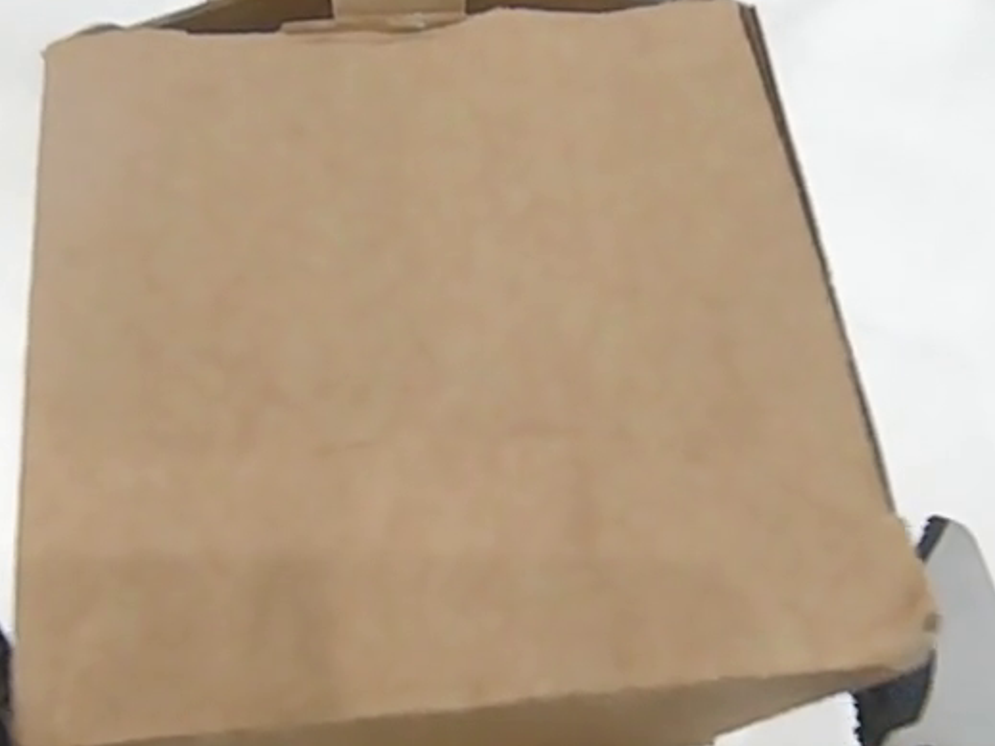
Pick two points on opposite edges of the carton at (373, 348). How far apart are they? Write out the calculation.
Real size ≈ 8.1 cm
Edge pixels: (23, 387), (835, 297)
Size in the image = sqrt((835 - 23)^2 + (387 - 297)^2) = 817 px
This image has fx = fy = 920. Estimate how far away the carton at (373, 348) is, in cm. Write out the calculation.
Depth = focal length * real size / size in the image = 920 * 8.1 / 817 = 9.1 cm
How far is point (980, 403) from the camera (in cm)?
17.8
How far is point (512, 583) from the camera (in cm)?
7.9
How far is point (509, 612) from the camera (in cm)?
7.7
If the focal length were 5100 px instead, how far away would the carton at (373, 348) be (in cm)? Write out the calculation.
Depth = focal length * real size / size in the image = 5100 * 8.1 / 817 = 50.6 cm
